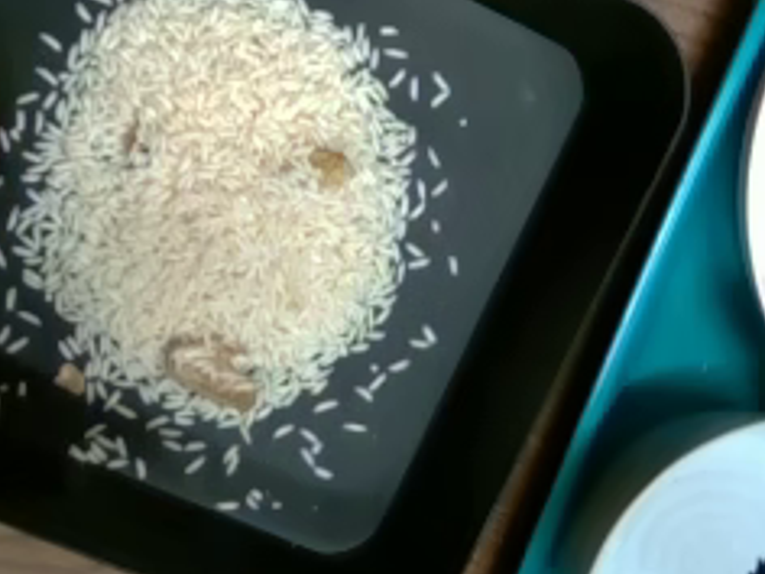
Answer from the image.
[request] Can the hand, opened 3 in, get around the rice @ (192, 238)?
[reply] no
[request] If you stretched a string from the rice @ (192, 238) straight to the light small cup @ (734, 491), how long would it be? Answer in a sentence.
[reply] The Euclidean distance from the rice @ (192, 238) to the light small cup @ (734, 491) measures 7.1 in.
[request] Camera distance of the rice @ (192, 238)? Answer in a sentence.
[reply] The estimated depth of the rice @ (192, 238) from the camera is 11.5 in.
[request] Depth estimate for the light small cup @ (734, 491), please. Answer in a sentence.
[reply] Relative to the camera, the light small cup @ (734, 491) sits at a depth of 12.4 in.
